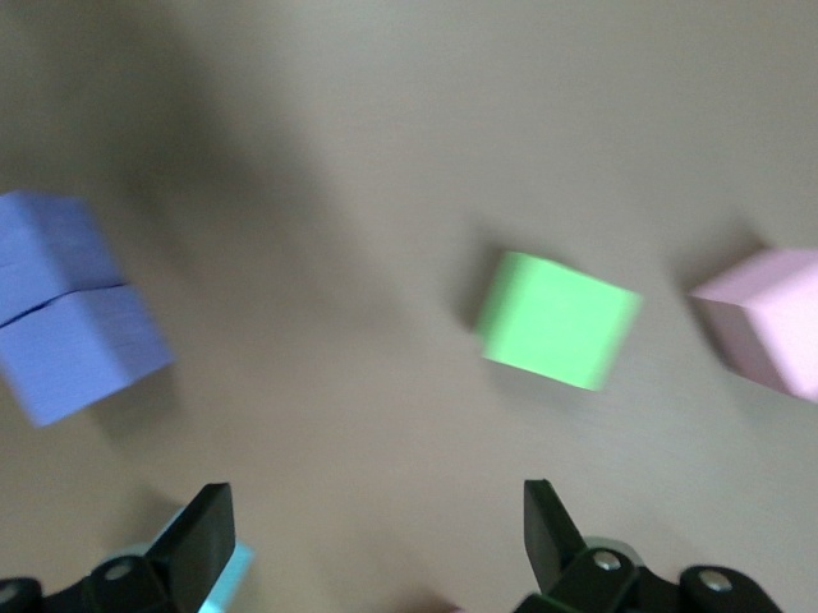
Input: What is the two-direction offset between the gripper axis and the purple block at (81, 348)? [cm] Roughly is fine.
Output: The gripper should go 17 cm to the left and 3 cm up.
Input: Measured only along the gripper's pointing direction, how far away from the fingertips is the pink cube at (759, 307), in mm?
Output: Estimated 109 mm.
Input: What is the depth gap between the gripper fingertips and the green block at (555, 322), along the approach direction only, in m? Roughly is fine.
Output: 0.11 m forward.
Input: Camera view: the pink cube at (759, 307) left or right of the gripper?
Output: Hmm, right.
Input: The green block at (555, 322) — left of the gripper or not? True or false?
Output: False
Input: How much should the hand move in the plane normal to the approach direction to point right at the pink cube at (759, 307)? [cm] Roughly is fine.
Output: In the gripper's frame, pointing the fingers straight at the pink cube at (759, 307) calls for a shift of 20 cm to the right and 5 cm up.
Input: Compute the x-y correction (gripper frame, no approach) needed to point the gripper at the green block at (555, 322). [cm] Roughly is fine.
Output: The sideways and vertical offset from the gripper's axis to the green block at (555, 322) is 9 cm to the right and 4 cm up.
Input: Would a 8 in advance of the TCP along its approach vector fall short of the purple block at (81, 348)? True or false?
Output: False
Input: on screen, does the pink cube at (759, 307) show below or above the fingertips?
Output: In the photo, the pink cube at (759, 307) is above the fingertips.
